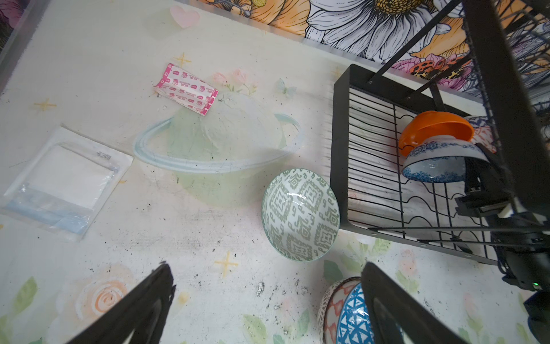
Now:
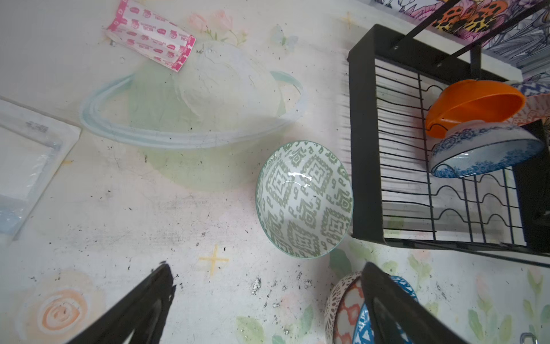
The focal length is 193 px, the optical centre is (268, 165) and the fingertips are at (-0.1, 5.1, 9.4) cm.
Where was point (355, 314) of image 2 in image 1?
[340, 307]
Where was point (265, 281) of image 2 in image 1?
[268, 285]
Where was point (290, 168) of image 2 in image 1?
[289, 190]
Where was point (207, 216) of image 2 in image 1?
[222, 227]
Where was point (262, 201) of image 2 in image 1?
[266, 216]
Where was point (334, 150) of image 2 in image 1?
[323, 176]
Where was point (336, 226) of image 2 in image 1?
[326, 237]
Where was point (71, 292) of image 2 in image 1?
[117, 283]
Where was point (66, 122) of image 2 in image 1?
[124, 152]
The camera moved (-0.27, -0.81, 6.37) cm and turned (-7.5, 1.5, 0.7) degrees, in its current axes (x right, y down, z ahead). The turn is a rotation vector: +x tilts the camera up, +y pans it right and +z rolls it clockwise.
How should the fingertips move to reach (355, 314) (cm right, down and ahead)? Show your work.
Same point in image 1: (340, 307)
Lens distortion: small
Without the rotation = (340, 307) rotated by (7.5, -1.5, -0.7) degrees = (330, 270)
Parallax in y = 270 − 314 = -44 px
Pixels from centre = 270 − 165 = 105 px
Depth = (focal length × move down − pixels from centre × move ahead) / parallax = (193 × (-0.81) − 105 × 6.37) / (-44) = (-156.33 − 668.85) / (-44) = -825.18 / (-44) = 18.8 cm
Right of the camera ≈ 8.6 cm
Down from the camera ≈ 13.5 cm
From the fingertips = (right, down, depth) − fingertips = (8.6, 13.5, 18.8) − (-0.1, 5.1, 9.4) = (8.7, 8.4, 9.4) cm
If I closed now, would that point be between the fingertips? no
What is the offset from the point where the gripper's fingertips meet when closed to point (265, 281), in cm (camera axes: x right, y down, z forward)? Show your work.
Same point in image 1: (268, 285)
Lens distortion: small
Without the rotation = (268, 285) rotated by (7.5, -1.5, -0.7) degrees = (264, 252)
Parallax in y = 252 − 281 = -29 px
Pixels from centre = 252 − 165 = 87 px
Depth = (focal length × move down − pixels from centre × move ahead) / parallax = (193 × (-0.81) − 87 × 6.37) / (-29) = (-156.33 − 554.19) / (-29) = -710.52 / (-29) = 24.5 cm
Right of the camera ≈ -0.3 cm
Down from the camera ≈ 13.7 cm
From the fingertips = (right, down, depth) − fingertips = (-0.3, 13.7, 24.5) − (-0.1, 5.1, 9.4) = (-0.2, 8.6, 15.1) cm
If I closed now, would that point be between the fingertips? no
